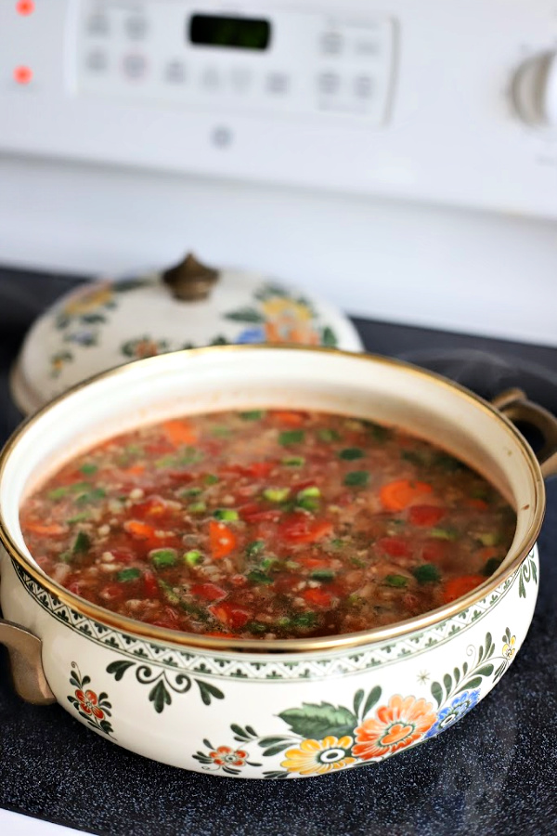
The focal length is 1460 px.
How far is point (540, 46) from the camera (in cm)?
78.7
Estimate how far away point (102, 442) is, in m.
0.784
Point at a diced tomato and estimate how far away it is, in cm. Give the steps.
Location: (304, 529)
Edge pixels: (278, 528), (331, 529)
Size in pixels = sqrt((331 - 278)^2 + (529 - 528)^2) = 53 px
Physical size ≈ 2.5 cm
Distance = focal length * physical size / size in pixels = 1460 * 2.5 / 53 = 68.9 cm
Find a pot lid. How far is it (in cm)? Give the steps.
Location: (164, 325)
Edge pixels: (22, 347), (331, 306)
Size in pixels = sqrt((331 - 22)^2 + (347 - 306)^2) = 312 px
Physical size ≈ 18.5 cm
Distance = focal length * physical size / size in pixels = 1460 * 18.5 / 312 = 86.6 cm
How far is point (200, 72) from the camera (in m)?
0.840
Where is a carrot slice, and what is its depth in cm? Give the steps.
Location: (402, 493)
Edge pixels: (381, 500), (431, 486)
Size in pixels = sqrt((431 - 381)^2 + (500 - 486)^2) = 52 px
Physical size ≈ 2.7 cm
Distance = focal length * physical size / size in pixels = 1460 * 2.7 / 52 = 75.8 cm
